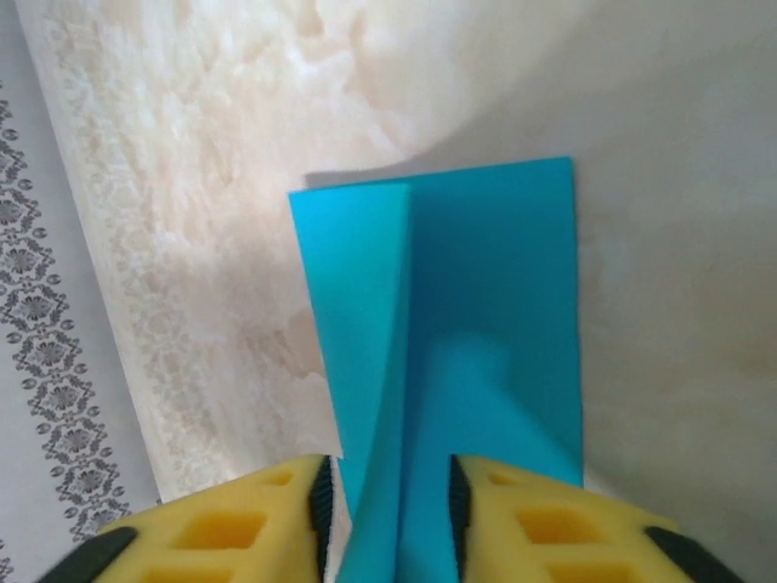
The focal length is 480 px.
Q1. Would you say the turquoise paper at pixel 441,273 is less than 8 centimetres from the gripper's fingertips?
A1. Yes.

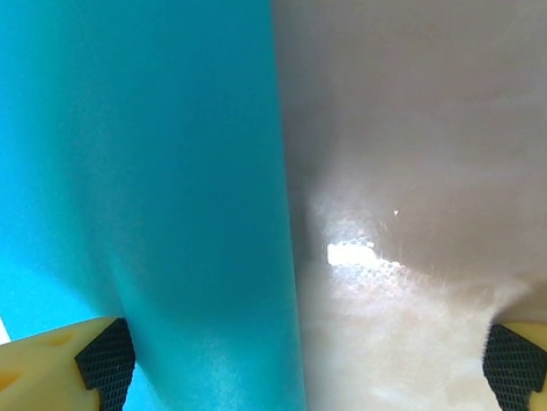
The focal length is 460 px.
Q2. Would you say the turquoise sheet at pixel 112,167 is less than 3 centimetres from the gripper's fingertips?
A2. No.

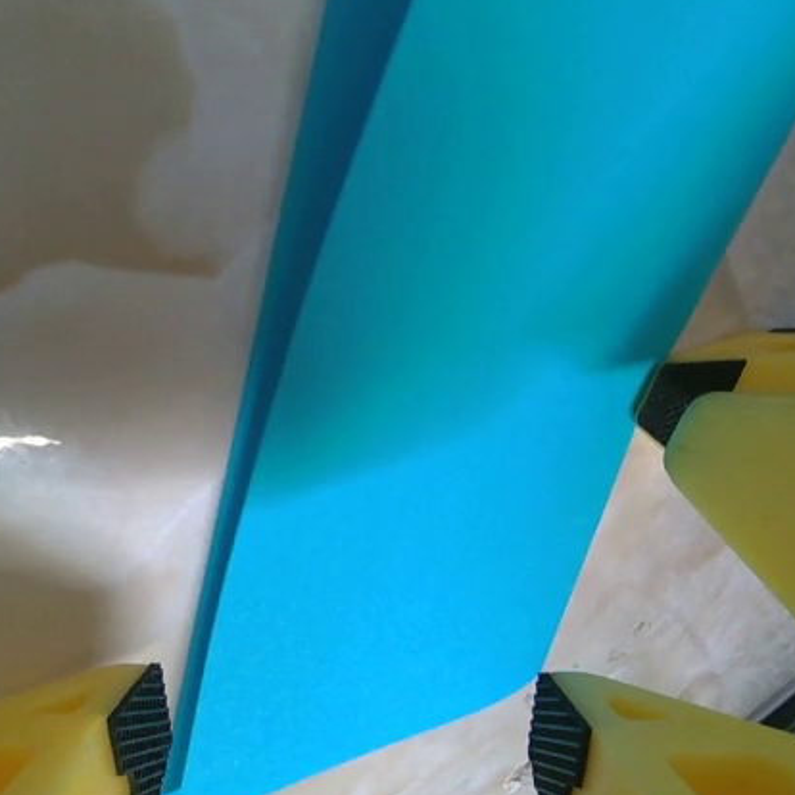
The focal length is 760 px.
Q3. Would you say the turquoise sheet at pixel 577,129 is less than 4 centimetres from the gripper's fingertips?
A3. No.

